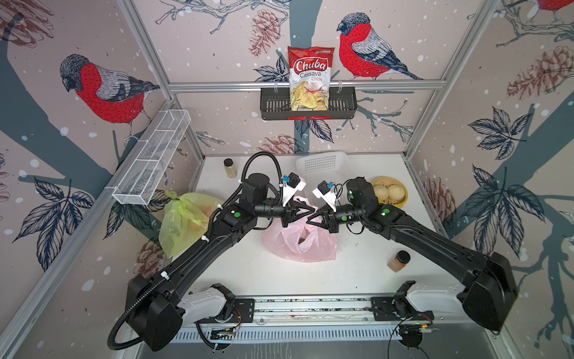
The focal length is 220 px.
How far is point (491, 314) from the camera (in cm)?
40.7
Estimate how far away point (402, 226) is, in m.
0.532
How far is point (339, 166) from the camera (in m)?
1.117
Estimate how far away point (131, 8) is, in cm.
72.3
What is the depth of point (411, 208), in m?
1.015
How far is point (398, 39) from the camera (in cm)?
84.3
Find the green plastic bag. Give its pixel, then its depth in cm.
(185, 220), 81.7 cm
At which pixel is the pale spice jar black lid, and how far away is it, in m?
(230, 171), 1.092 m
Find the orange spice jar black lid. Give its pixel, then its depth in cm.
(396, 264), 78.9 cm
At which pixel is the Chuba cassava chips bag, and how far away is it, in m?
(309, 67), 0.864 m
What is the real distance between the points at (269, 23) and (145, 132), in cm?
61.5
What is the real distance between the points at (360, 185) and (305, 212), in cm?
18.7
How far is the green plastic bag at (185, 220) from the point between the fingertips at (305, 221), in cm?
46.2
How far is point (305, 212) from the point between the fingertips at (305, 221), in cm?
4.6
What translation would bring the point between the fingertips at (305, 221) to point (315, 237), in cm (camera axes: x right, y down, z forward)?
2.9, 4.4, -2.6
